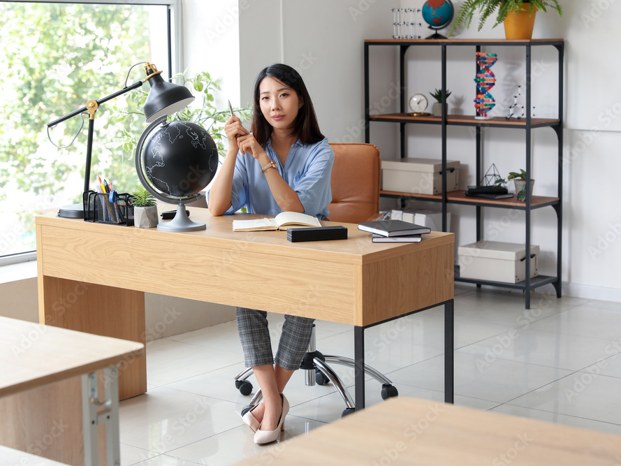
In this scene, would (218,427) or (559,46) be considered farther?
(559,46)

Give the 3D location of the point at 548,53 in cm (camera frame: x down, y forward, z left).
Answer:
(-106, 489, -140)

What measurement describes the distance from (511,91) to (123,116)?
2.33 meters

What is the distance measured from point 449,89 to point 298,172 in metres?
2.45

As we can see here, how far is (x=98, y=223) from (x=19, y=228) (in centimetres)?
118

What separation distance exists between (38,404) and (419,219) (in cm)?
327

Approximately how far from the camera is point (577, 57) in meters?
4.74

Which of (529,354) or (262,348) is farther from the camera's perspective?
(529,354)

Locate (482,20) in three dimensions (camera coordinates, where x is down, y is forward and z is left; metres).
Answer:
(-1.23, 4.82, -1.00)

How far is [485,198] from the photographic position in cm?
488

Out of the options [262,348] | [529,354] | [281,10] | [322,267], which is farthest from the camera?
[281,10]

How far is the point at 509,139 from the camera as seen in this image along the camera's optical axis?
201 inches

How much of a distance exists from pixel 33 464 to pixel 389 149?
135 inches

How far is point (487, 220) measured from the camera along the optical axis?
526 centimetres

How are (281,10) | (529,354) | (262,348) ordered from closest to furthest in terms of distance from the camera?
(262,348) → (529,354) → (281,10)

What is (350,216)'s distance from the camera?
3518 mm

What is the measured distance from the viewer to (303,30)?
15.5 ft

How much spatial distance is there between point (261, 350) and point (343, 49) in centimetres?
265

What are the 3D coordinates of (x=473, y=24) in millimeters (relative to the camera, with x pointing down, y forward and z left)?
(-1290, 5129, -1005)

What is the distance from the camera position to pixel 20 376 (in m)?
1.59

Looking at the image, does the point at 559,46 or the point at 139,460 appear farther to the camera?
the point at 559,46

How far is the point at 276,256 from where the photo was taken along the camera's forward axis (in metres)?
2.55

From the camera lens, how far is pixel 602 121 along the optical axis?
4.68 meters
